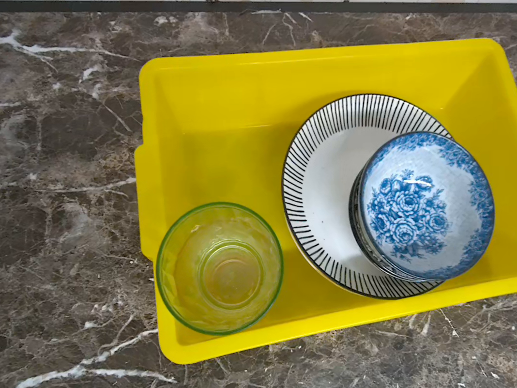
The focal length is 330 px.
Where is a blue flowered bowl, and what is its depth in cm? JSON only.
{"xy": [421, 201], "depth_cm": 31.0}
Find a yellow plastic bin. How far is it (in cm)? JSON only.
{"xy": [227, 109], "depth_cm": 34.8}
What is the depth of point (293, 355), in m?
0.339
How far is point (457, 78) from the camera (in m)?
0.375
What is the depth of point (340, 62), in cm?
31.7
